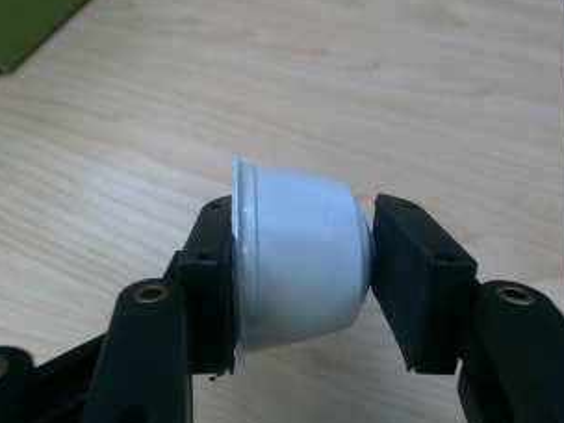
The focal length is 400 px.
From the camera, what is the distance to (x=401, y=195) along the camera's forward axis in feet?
0.633

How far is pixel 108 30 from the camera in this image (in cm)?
25.0

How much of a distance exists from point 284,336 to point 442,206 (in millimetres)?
128

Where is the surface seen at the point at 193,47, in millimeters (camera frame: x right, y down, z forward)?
(-54, -100, 244)

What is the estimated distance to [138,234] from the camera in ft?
0.577

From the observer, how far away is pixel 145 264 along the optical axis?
169mm

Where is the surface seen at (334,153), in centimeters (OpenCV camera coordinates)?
(2.7, -3.0, 20.5)

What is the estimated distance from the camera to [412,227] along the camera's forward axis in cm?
8.5

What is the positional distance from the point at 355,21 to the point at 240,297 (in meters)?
0.236

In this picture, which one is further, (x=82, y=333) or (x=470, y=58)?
(x=470, y=58)

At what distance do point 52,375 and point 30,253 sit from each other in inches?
5.10

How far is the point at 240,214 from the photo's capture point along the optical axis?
0.286ft

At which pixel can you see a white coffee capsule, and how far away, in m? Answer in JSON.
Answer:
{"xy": [297, 262], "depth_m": 0.086}

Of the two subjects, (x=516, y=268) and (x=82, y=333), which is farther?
(x=516, y=268)

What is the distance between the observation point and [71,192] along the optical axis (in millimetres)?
186

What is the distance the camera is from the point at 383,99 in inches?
8.92

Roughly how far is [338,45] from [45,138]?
0.577ft

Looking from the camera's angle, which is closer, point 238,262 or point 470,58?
point 238,262
